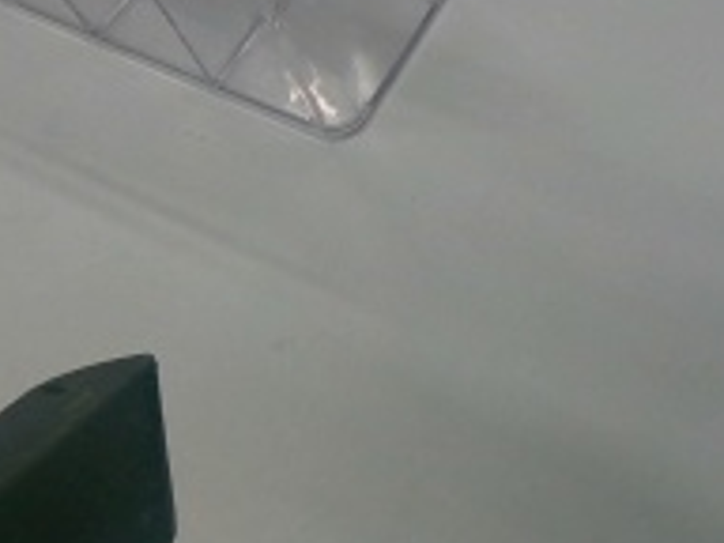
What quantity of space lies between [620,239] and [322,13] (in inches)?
4.16

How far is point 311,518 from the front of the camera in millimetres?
179

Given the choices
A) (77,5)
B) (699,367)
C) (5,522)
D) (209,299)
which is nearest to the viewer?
(5,522)

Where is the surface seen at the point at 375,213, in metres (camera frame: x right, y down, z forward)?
(0.004, -0.014, 0.207)

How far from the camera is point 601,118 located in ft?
0.67

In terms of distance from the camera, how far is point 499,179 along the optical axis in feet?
0.67

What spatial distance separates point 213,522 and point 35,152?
0.12m

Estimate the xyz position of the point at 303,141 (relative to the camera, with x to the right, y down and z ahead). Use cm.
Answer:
(-1.4, -3.4, 22.2)

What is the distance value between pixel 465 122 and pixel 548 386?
2.90 inches

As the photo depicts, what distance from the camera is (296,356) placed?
197 mm

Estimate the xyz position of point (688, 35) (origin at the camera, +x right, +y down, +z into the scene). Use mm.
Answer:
(85, -62, 208)

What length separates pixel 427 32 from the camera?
0.23 meters

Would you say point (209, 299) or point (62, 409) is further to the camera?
point (209, 299)

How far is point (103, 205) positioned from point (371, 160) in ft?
0.23

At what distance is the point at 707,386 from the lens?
0.558 ft

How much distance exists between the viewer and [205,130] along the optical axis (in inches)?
9.05

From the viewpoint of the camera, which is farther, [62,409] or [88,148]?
[88,148]

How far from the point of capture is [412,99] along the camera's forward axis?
8.63 inches

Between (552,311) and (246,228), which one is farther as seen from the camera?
(246,228)

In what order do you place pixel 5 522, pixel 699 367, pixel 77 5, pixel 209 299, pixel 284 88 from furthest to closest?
pixel 77 5, pixel 284 88, pixel 209 299, pixel 699 367, pixel 5 522

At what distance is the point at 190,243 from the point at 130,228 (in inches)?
0.69

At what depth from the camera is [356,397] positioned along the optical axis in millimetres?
189

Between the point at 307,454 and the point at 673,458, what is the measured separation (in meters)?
0.08
